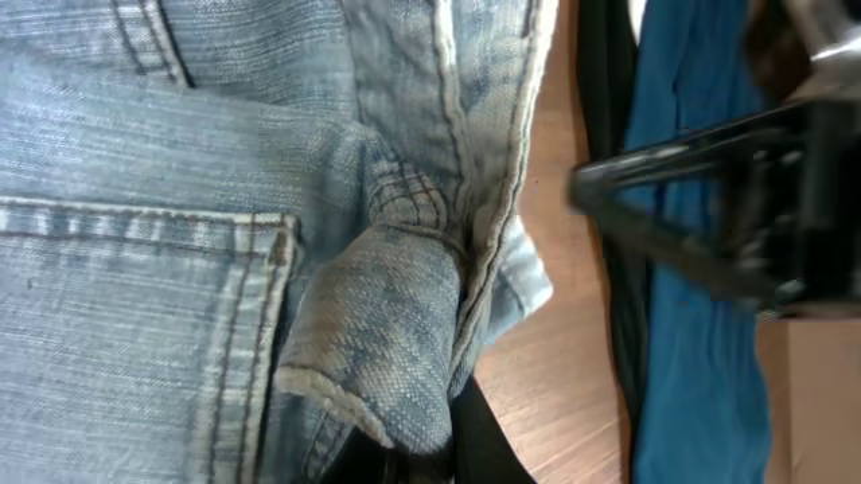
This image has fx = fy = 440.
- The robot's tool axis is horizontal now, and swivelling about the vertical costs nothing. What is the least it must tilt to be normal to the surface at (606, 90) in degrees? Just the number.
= 67
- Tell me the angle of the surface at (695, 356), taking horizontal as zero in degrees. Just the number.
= 3
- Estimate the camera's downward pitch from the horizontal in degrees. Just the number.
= 56
